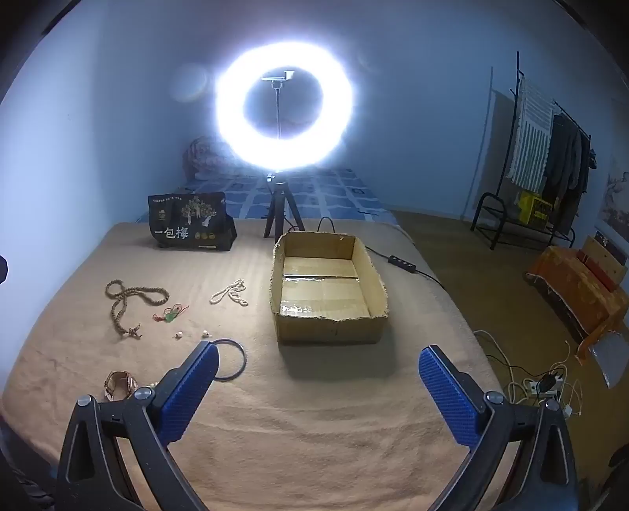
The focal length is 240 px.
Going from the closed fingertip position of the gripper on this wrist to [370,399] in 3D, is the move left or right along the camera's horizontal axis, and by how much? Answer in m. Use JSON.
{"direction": "right", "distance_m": 0.072}

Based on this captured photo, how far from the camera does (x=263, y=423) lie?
9.87 inches

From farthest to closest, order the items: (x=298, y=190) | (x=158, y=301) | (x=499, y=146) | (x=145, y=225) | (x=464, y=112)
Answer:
(x=499, y=146) → (x=464, y=112) → (x=298, y=190) → (x=145, y=225) → (x=158, y=301)

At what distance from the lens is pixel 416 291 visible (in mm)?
487

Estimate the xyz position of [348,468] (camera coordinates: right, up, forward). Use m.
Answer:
(0.037, -0.225, 0.209)

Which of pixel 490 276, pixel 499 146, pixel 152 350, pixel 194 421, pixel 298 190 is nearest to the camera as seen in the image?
pixel 194 421

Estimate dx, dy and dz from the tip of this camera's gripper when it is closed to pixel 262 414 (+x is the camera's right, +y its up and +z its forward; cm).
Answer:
(-6.8, -14.0, 13.0)

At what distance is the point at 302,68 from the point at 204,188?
88.8 centimetres

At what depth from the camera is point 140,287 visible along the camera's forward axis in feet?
1.356

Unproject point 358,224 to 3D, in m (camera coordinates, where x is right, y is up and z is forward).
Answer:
(0.136, 0.155, 0.757)

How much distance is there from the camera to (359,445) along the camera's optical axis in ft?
0.765

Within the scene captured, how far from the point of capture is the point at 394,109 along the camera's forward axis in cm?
142.1

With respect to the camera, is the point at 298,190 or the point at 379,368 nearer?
the point at 379,368

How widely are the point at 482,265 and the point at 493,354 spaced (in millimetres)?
791

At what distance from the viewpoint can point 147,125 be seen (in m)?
0.675

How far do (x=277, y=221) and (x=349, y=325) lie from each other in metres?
0.305

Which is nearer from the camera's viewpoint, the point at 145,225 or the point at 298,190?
the point at 145,225

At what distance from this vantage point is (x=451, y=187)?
70.52 inches

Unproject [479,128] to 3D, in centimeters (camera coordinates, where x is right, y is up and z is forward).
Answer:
(140.9, 124.0, 144.9)

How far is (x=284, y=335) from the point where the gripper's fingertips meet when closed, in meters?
0.219

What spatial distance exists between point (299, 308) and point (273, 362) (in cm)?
11.4

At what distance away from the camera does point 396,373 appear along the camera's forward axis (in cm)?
32.3

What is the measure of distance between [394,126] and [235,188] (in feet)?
4.192

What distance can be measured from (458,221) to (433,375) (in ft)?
7.459

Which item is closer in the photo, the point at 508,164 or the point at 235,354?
the point at 235,354

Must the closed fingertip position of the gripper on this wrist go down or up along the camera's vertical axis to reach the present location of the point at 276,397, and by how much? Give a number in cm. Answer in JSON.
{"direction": "down", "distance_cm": 12.6}

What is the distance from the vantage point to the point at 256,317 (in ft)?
1.296
